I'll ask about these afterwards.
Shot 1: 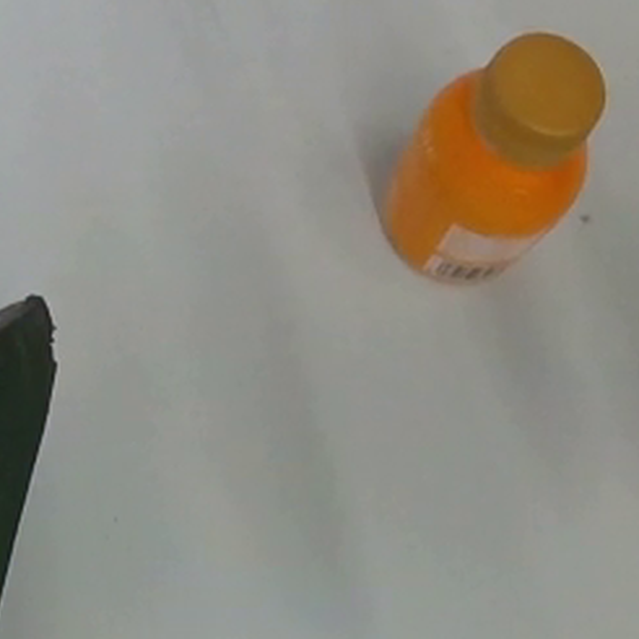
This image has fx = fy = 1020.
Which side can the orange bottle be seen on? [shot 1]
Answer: right
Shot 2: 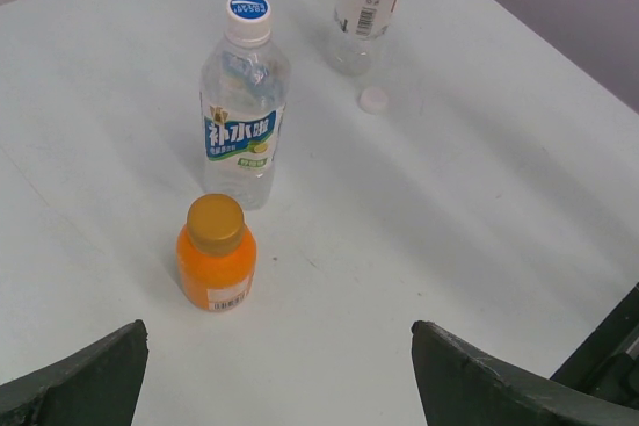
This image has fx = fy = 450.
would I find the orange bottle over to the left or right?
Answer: left
